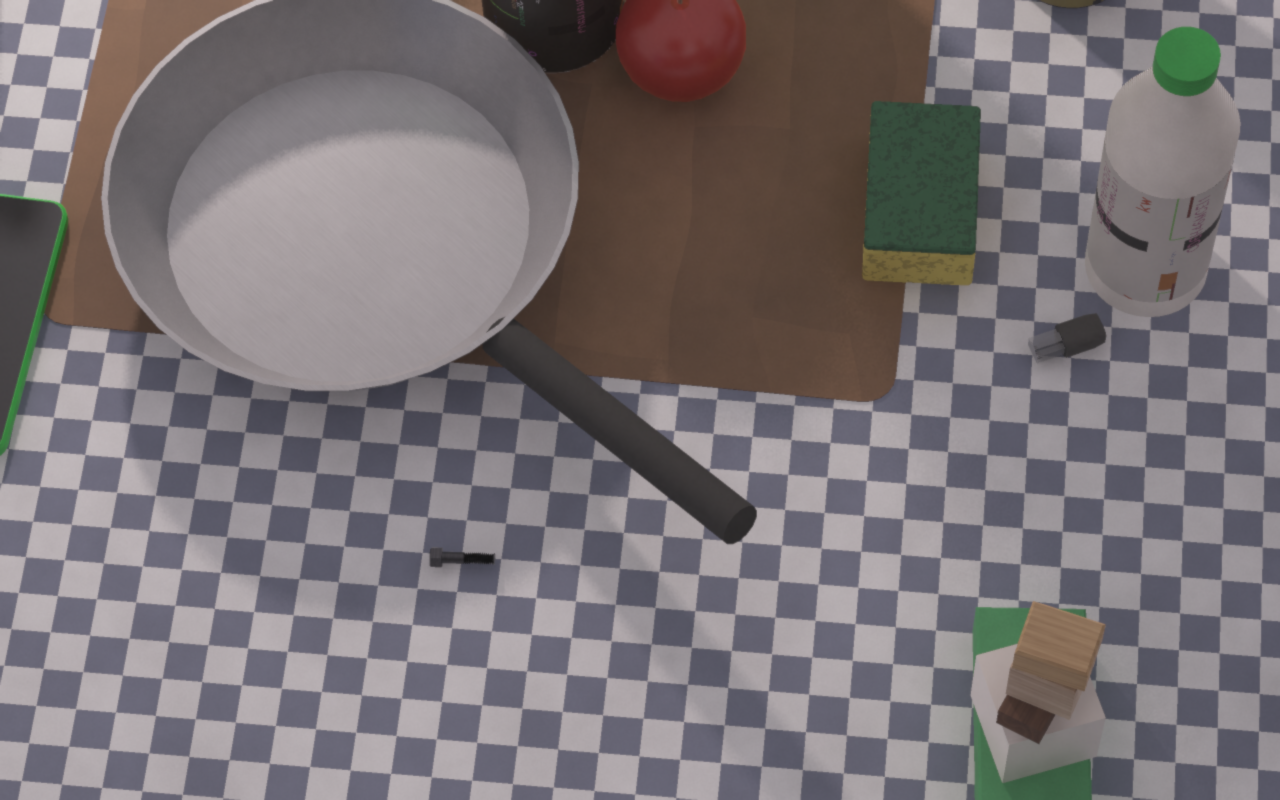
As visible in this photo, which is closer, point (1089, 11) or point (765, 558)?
point (765, 558)

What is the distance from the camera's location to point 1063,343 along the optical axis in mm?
1762

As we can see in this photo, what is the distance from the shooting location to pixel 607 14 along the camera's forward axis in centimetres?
182.9

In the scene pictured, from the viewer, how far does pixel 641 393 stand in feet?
5.796

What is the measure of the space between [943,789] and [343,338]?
0.380 meters

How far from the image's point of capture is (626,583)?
67.63 inches

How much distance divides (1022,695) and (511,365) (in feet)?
1.033

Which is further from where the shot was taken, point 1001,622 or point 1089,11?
point 1089,11

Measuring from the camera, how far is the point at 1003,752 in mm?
1608

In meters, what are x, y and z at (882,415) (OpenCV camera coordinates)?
(0.120, 0.008, 1.757)

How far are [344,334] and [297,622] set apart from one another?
15.8 cm

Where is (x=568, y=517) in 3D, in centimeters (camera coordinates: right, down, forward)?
(-3.5, 5.8, 173.5)

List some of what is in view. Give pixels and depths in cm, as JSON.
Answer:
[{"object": "plug", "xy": [1068, 338], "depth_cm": 175.9}, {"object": "bolt", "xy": [458, 557], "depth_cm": 171.8}]

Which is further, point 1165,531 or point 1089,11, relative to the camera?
point 1089,11

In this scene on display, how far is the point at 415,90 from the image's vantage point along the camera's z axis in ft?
6.065

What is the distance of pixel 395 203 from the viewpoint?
1.817 m

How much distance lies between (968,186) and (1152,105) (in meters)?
0.151

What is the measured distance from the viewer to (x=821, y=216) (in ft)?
5.942
